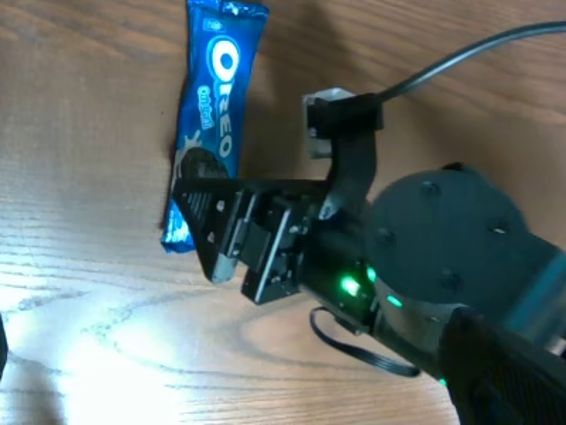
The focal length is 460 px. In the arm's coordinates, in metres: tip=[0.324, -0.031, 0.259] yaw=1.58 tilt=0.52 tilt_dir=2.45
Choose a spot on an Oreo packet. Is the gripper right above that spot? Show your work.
Oreo packet: at (226, 21)
Going straight down, the gripper lands at: (95, 192)
Offset right in the image ≈ 0.094 m
Offset up in the image ≈ 0.130 m
Image right, in the arm's axes = (cos(yaw), sin(yaw)) = (cos(1.58), sin(1.58)) = (-0.009, 1.000)
Image up, in the arm's axes = (-sin(yaw), cos(yaw)) = (-1.000, -0.009)
Move = offset right * image right + offset up * image up = 0.094 * (-0.009, 1.000) + 0.130 * (-1.000, -0.009) = (-0.131, 0.093) m
Target = tip + move = (0.324, -0.031) + (-0.131, 0.093) = (0.193, 0.062) m
Distance to move = sqrt((-0.131)^2 + 0.093^2) = 0.161 m
Lined up (within 0.02 m)? 0.161 >= 0.02, so no
